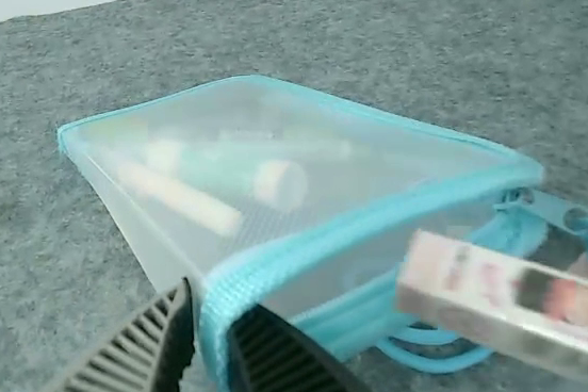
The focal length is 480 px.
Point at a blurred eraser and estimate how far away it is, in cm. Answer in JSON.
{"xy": [496, 297], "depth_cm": 10.4}
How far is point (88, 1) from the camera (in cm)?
40.2
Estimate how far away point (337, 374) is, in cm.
8.7
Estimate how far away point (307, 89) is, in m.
0.29
